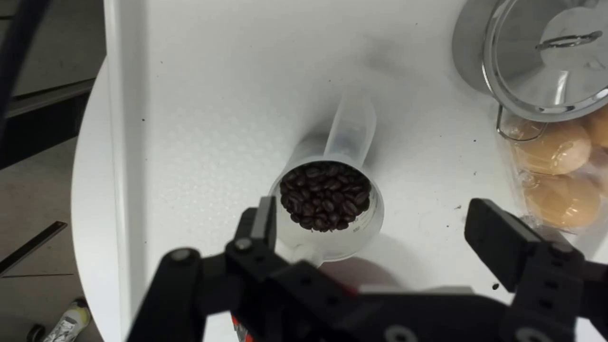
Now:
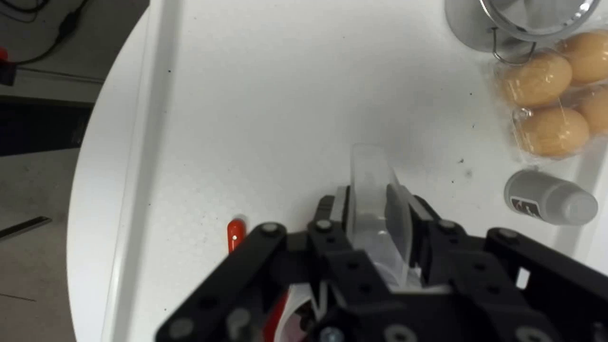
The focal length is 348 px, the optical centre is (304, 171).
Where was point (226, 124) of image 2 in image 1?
[209, 172]
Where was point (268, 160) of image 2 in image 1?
[255, 206]
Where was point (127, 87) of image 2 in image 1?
[102, 134]
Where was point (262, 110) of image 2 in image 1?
[245, 158]
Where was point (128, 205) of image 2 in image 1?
[123, 253]
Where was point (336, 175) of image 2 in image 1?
hidden
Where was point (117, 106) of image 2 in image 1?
[96, 153]
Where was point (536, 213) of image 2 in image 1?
hidden
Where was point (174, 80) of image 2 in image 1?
[149, 130]
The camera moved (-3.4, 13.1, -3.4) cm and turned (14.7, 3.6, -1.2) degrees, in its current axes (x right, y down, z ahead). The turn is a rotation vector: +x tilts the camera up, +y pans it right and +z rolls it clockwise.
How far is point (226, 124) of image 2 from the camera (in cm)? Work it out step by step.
Same point in image 1: (209, 172)
Lens distortion: small
Corrected for the turn = (209, 172) rotated by (-14.7, -3.6, 1.2) degrees = (180, 262)
Parallax in y = 262 - 124 = 138 px
Pixels from centre = 262 - 171 = 91 px
Depth = (focal length · move down - pixels from centre · move ahead) / parallax = (348 · 13.1 - 91 · (-3.4)) / 138 = (4558.8 - (-309.4)) / 138 = 4868.2 / 138 = 35.3 cm
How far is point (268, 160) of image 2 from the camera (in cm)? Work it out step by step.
Same point in image 1: (255, 206)
Lens distortion: small
Corrected for the turn = (255, 206) rotated by (-14.7, -3.6, 1.2) degrees = (227, 300)
Parallax in y = 300 - 160 = 140 px
Pixels from centre = 300 - 171 = 129 px
Depth = (focal length · move down - pixels from centre · move ahead) / parallax = (348 · 13.1 - 129 · (-3.4)) / 140 = (4558.8 - (-438.6)) / 140 = 4997.4 / 140 = 35.7 cm
